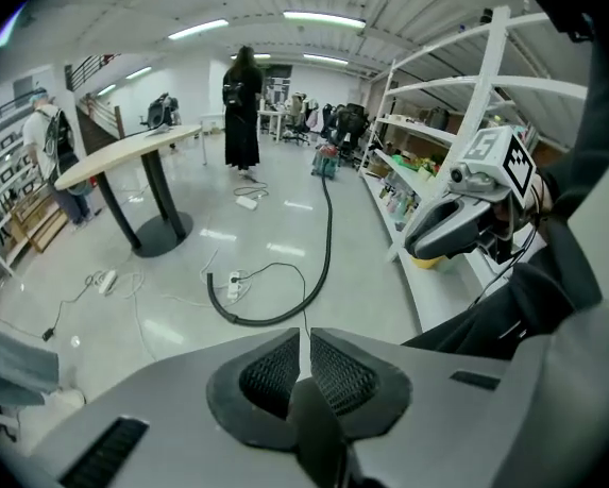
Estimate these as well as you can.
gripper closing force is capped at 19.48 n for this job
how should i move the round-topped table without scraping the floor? lift it with a helper, don't drag it
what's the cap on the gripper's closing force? 19.48 n
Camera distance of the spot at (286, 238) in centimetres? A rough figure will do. 133
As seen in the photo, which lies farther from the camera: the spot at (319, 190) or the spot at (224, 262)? spot at (319, 190)
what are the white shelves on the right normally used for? storing things
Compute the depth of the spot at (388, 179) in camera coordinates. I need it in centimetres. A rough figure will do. 208
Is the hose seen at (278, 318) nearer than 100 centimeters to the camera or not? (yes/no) yes
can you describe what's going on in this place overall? it's a bright indoor workspace with a shiny pale floor, white shelves along the right and a wooden-topped table on the left. a person in long black clothes stands further back, and another with a backpack is off to the left. cables and a long black hose are lying across the floor.
